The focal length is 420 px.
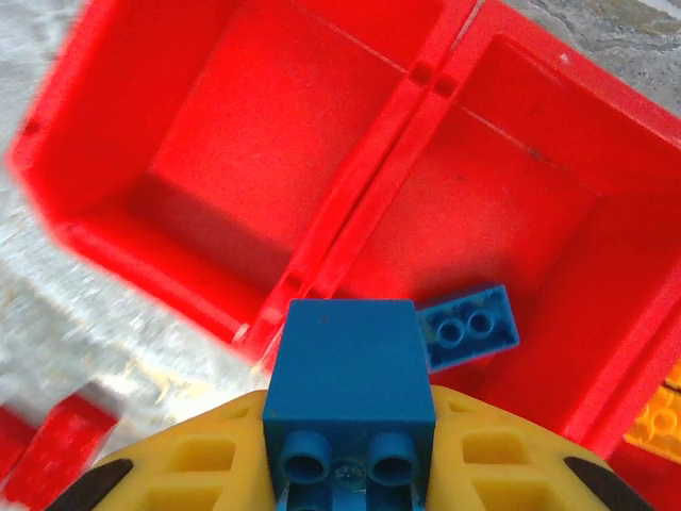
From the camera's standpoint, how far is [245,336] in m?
0.185

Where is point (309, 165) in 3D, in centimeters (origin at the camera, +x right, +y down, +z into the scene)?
(-1.8, -4.9, 22.6)

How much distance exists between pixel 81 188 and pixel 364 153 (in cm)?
13.8

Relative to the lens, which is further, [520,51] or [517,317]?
[517,317]

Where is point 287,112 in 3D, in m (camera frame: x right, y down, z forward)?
(-0.029, -0.078, 0.224)

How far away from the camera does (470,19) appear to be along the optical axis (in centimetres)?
14.5

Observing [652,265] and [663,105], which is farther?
[663,105]

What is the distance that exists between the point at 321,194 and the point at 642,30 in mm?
190

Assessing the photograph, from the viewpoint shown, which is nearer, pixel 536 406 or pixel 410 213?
pixel 536 406

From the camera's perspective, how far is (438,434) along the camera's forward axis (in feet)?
0.236

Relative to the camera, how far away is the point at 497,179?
0.734 feet

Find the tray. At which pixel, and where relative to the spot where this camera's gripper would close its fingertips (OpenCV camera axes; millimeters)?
(362, 202), offset (6, -55, 60)

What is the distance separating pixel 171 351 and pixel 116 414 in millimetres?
53

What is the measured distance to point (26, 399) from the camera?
246mm

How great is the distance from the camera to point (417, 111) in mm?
150

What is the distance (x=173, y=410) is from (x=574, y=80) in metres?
0.258

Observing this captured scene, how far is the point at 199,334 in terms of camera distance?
24.0 cm

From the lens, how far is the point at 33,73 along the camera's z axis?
227 mm
